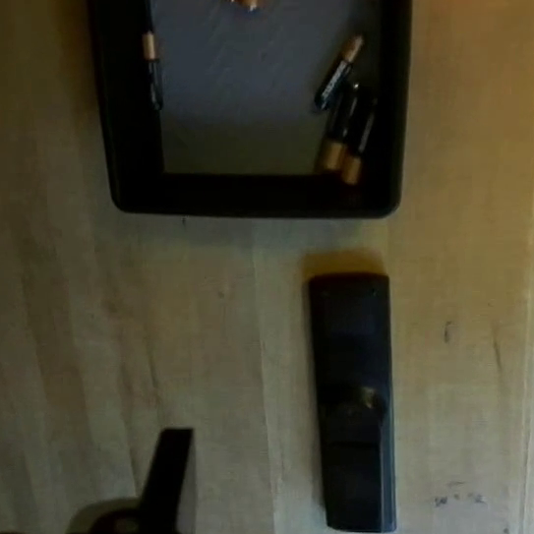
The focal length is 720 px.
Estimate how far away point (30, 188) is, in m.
0.508
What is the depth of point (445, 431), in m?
0.492
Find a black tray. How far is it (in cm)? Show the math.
Position in the image: (253, 197)
Edges: (99, 109), (406, 109)
Apparent size = 406 - 99 = 307 px
Physical size ≈ 17.5 cm
Depth = focal length · physical size / apparent size = 720 · 17.5 / 307 = 41.0 cm
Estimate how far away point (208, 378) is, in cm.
52.9
